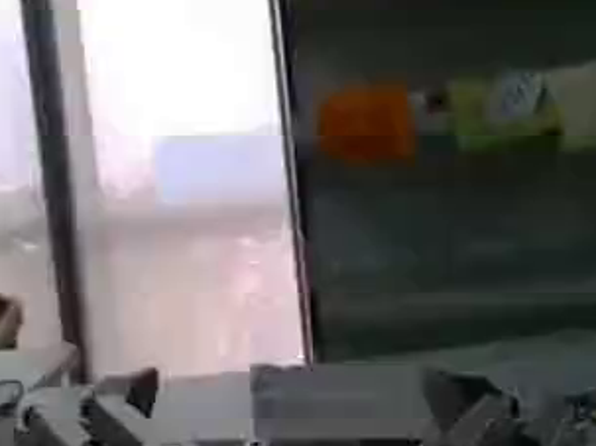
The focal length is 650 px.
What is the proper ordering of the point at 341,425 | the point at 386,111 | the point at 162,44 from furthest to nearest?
1. the point at 162,44
2. the point at 386,111
3. the point at 341,425

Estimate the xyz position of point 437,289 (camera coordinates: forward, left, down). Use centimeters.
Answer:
(134.5, -28.1, 13.6)

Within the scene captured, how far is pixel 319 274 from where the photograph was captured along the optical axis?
1.622 meters

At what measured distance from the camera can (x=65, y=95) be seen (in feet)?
6.011

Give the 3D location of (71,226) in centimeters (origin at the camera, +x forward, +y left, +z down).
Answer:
(185.7, 66.4, 1.1)

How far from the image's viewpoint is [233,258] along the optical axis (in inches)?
72.89

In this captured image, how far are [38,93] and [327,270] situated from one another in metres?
0.981

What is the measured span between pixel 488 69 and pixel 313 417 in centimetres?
128.6

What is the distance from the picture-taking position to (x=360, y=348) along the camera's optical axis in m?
1.642

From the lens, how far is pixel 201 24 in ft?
5.913

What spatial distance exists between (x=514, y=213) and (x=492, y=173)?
0.368ft

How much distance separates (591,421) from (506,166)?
1.178 metres

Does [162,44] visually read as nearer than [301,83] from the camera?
No

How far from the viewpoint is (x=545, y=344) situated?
2.427 feet

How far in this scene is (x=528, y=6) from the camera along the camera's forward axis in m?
1.642

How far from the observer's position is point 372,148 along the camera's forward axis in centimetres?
124.6

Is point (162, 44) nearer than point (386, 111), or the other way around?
point (386, 111)

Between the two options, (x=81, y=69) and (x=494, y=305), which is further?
(x=81, y=69)

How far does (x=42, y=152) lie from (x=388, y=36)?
1.021m

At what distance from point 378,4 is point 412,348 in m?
0.849

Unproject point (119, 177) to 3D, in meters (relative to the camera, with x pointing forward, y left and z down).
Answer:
(1.844, 0.519, -0.131)

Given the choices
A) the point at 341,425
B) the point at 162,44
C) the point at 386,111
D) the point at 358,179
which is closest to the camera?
the point at 341,425

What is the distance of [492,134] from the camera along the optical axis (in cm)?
125.3
